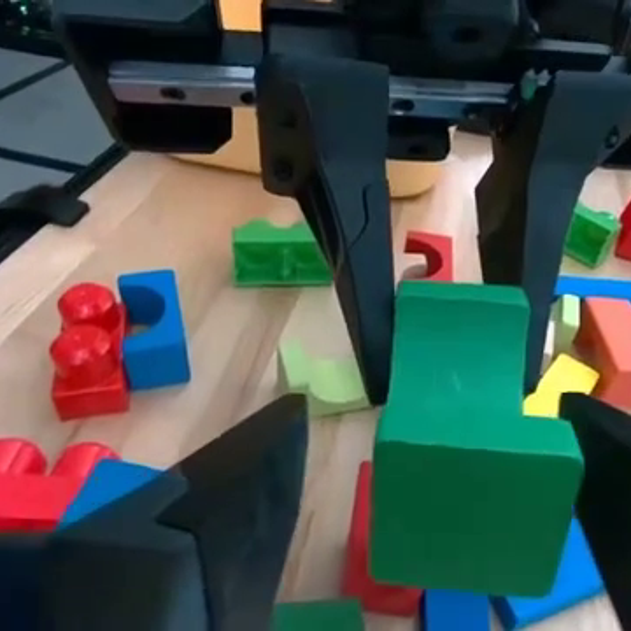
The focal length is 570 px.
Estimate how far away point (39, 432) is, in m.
0.266
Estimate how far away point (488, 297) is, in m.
0.126
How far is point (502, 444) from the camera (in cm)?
8.2
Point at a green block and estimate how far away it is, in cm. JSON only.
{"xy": [477, 465], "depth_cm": 8.2}
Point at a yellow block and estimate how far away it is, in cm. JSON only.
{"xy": [572, 377], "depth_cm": 30.9}
